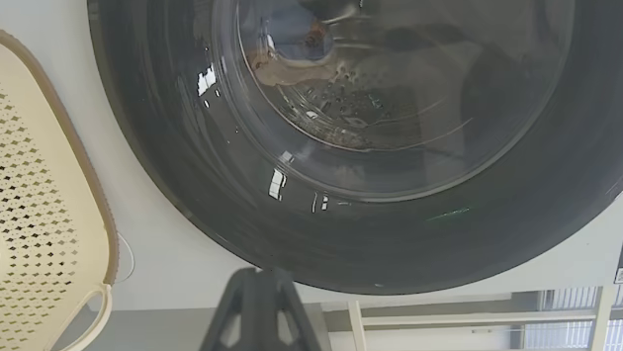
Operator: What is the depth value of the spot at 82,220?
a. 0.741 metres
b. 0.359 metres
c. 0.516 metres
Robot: c
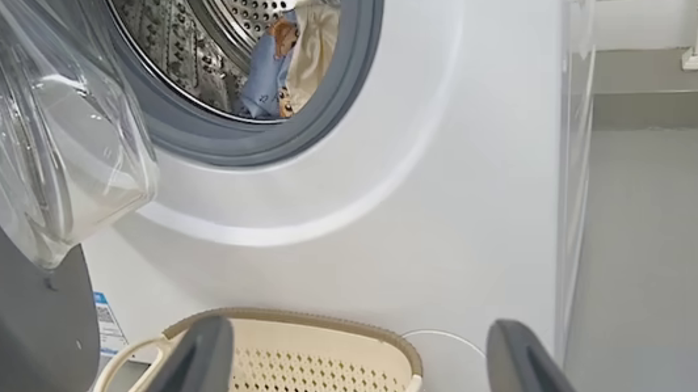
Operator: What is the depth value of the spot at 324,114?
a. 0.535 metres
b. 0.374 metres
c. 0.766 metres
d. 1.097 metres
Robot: a
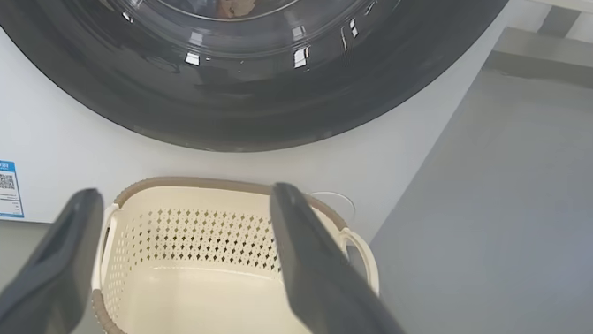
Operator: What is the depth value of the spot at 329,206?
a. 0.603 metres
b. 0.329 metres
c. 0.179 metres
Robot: a
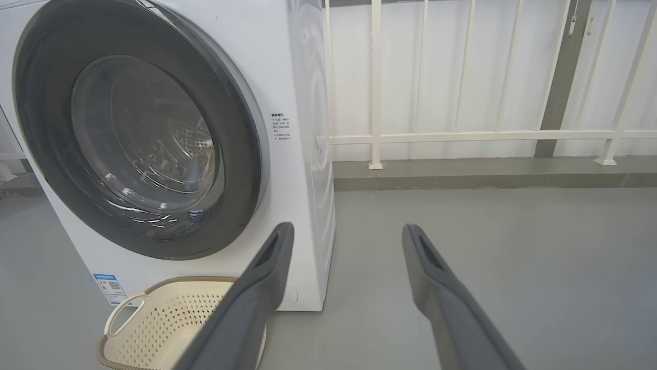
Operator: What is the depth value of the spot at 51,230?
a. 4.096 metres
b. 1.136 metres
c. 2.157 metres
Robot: b
